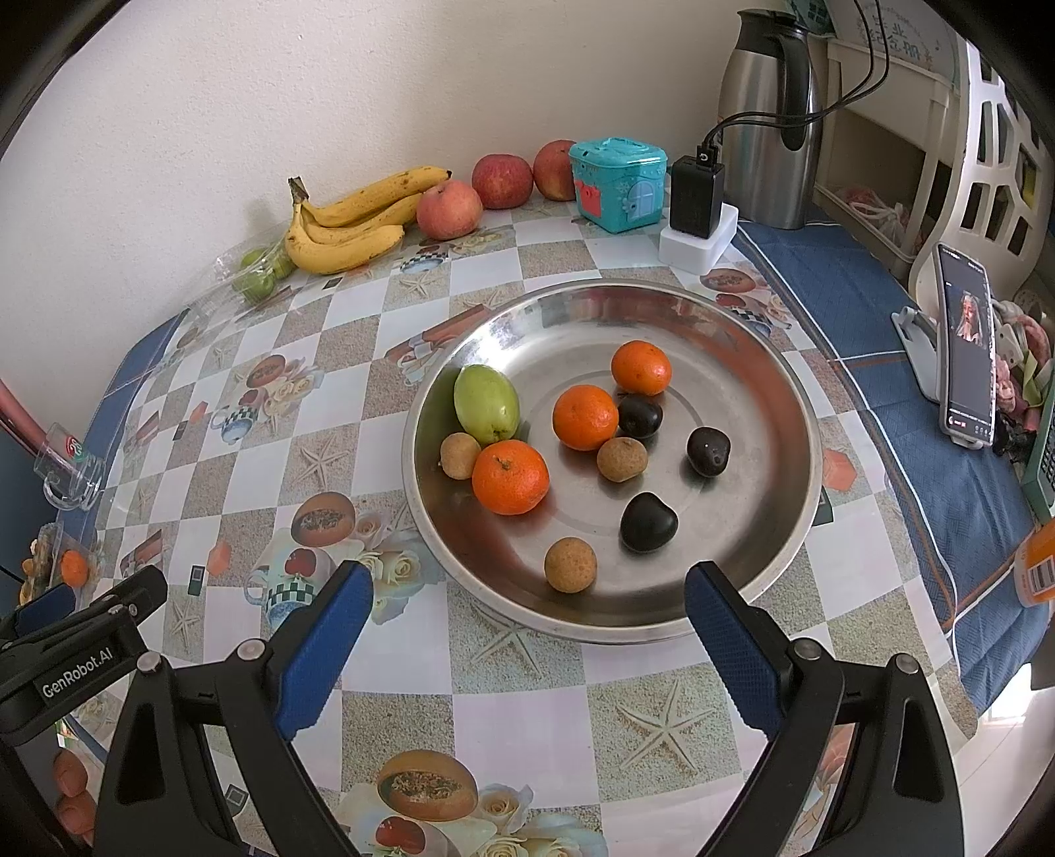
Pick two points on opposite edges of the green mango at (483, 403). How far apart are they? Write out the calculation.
Actual size ≈ 3.6 cm
Edges: (455, 413), (516, 393)
Apparent size = sqrt((516 - 455)^2 + (413 - 393)^2) = 64 px
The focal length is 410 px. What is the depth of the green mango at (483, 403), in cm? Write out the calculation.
Distance from the camera = focal length * actual size / apparent size = 410 * 3.6 / 64 = 23.1 cm
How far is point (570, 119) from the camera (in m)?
0.39
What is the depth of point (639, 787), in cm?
13.3
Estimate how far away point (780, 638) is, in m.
0.07
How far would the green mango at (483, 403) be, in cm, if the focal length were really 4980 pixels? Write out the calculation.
Distance from the camera = focal length * actual size / apparent size = 4980 * 3.6 / 64 = 280.1 cm
